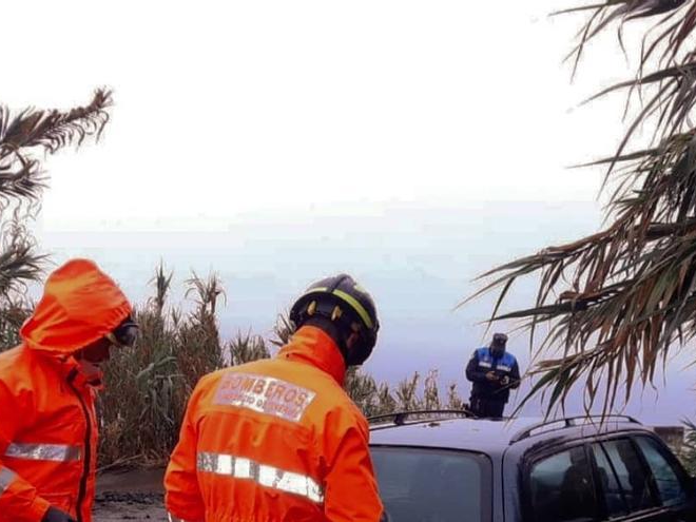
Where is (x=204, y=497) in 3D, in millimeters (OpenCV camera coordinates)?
(-420, 690, 3452)

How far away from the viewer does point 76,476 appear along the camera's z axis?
4.36m

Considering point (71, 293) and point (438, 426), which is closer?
point (71, 293)

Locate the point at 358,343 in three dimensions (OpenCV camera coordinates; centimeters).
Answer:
(3, 24, 340)

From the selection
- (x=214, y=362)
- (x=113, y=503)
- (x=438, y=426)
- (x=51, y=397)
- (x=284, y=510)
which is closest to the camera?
(x=284, y=510)

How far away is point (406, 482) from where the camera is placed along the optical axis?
527cm

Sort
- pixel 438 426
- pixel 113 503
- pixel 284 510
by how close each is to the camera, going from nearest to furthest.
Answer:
1. pixel 284 510
2. pixel 438 426
3. pixel 113 503

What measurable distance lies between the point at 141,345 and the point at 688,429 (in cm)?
569

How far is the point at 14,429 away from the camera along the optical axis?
4.10m

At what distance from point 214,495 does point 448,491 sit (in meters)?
1.96

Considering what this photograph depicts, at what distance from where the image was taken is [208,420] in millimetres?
3425

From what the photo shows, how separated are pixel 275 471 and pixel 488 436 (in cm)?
239

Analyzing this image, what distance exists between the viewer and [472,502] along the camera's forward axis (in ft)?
16.6

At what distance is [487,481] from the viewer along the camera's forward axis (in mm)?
5082

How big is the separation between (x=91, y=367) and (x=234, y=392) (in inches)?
47.3

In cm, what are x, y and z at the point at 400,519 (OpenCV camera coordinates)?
(23, 112, 513)

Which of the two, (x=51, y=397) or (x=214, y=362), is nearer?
(x=51, y=397)

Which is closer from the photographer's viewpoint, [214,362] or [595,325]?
[595,325]

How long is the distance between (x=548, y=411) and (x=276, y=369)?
301cm

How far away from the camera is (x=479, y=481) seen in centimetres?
510

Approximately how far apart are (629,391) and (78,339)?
316 cm

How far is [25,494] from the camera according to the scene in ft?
13.1

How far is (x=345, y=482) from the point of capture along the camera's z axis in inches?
122
